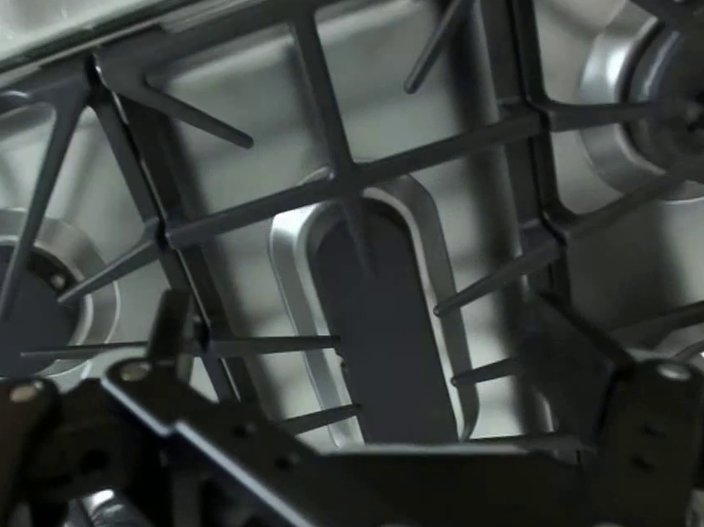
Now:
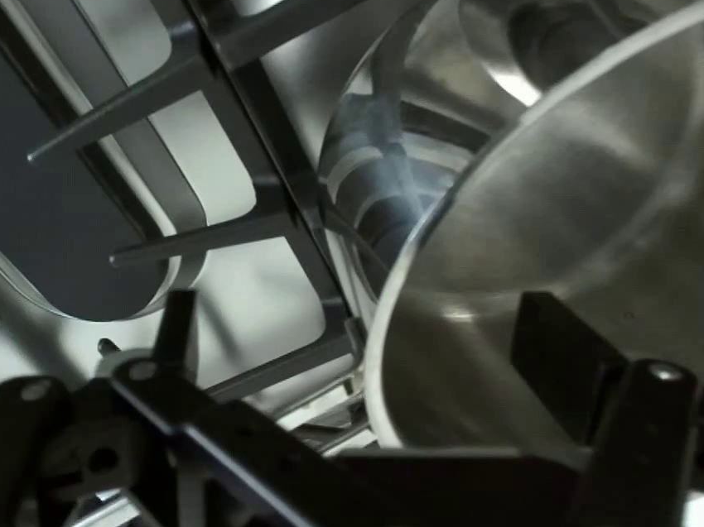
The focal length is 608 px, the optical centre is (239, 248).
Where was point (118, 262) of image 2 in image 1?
hidden
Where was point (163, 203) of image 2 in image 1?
[464, 412]
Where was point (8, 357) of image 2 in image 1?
hidden
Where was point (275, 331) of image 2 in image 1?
hidden
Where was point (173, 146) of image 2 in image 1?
hidden
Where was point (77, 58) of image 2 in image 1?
[448, 319]
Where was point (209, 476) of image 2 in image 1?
on the gripper
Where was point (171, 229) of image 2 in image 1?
[464, 430]
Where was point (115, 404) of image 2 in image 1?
on the gripper
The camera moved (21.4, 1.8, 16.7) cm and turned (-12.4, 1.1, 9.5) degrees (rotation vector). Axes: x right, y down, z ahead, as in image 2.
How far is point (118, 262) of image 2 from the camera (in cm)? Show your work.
Match in image 1: hidden, so can't triangulate
Estimated depth ~ 30.1 cm
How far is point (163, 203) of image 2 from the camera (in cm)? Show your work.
Match in image 1: (464, 412)
Lens distortion: small
Without the rotation = (464, 412) rotated by (12.4, -1.1, -9.5) degrees = (457, 240)
Shift in x = 457 - 163 = 294 px
Pixels from centre = 457 - 239 = 218 px
Depth = (focal length * move right - pixels from centre * move ahead) / shift = (608 * 21.4 - 218 * 16.7) / 294 = (13011.2 - 3640.6) / 294 = 9370.6 / 294 = 31.9 cm
